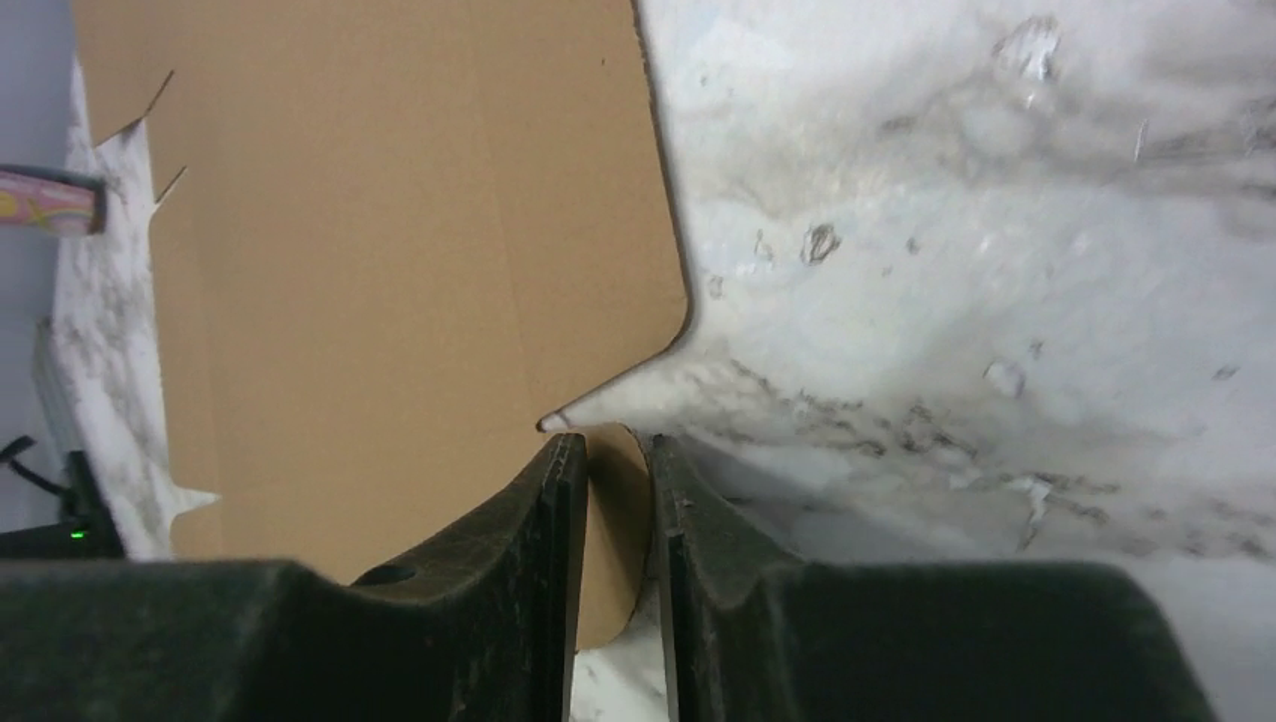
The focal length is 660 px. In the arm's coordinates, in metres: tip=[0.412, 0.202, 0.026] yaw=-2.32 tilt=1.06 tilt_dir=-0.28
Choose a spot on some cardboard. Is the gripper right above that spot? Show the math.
Cardboard: at (414, 248)
Spot straight below the gripper: (645, 444)
Error right in the image ~ -0.096 m
Error up in the image ~ 0.059 m
Image right, in the arm's axes = (cos(yaw), sin(yaw)) = (cos(-2.32), sin(-2.32)) = (-0.681, -0.732)
Image up, in the arm's axes = (-sin(yaw), cos(yaw)) = (0.732, -0.681)
Move = error right * image right + error up * image up = -0.096 * (-0.681, -0.732) + 0.059 * (0.732, -0.681) = (0.109, 0.030) m
New position = tip + move = (0.412, 0.202) + (0.109, 0.030) = (0.521, 0.232) m
Distance to move = sqrt(0.109**2 + 0.030**2) = 0.113 m
Lined up (within 0.02 m)? 0.113 >= 0.02, so no
